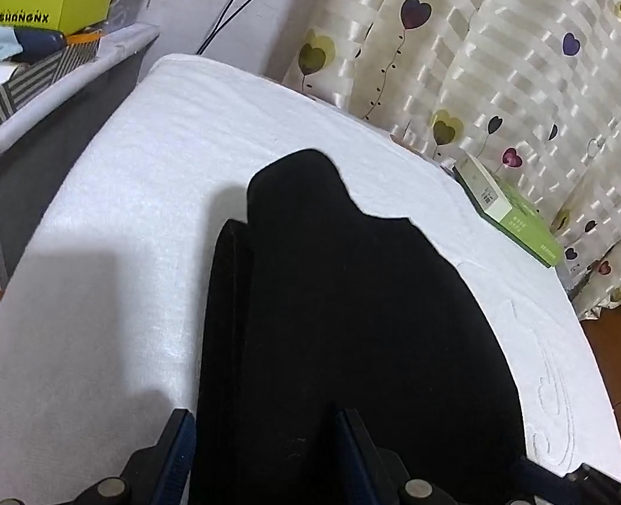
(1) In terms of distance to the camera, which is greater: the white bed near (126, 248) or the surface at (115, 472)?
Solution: the white bed near (126, 248)
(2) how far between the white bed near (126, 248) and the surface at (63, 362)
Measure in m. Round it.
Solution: about 0.07 m
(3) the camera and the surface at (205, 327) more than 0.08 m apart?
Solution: yes
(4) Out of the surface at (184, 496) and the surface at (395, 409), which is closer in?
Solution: the surface at (184, 496)
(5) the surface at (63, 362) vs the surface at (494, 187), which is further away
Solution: the surface at (494, 187)
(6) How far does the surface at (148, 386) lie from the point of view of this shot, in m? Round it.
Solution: about 0.12 m
